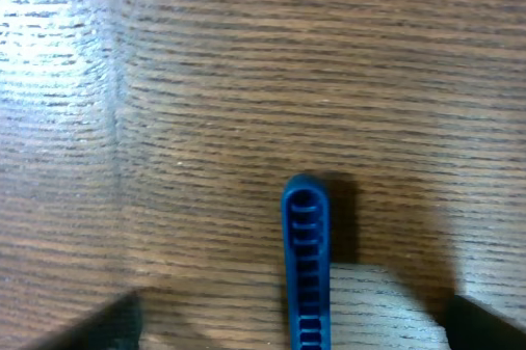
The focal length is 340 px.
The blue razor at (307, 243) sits 0.028 meters from the gripper's fingertips.
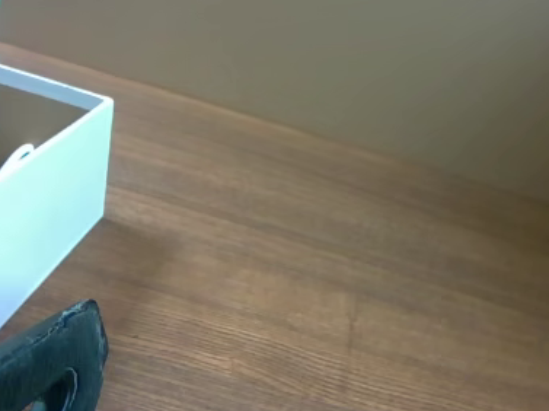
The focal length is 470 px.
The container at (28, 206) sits 0.232 meters from the gripper's fingertips.
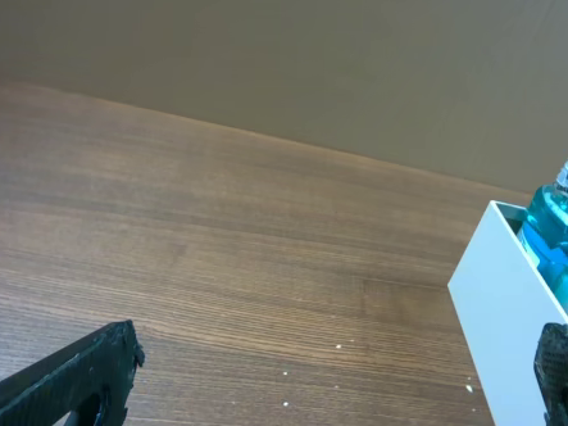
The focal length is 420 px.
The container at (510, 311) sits 0.249 meters from the gripper's fingertips.
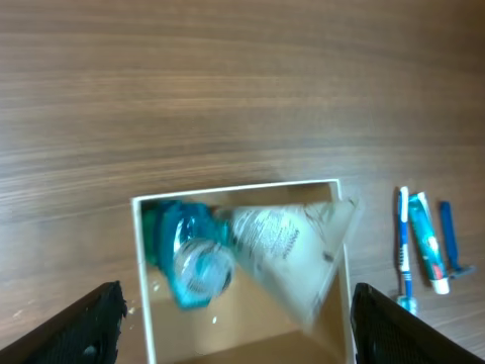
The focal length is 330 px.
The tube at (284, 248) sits 0.122 meters from the gripper's fingertips.
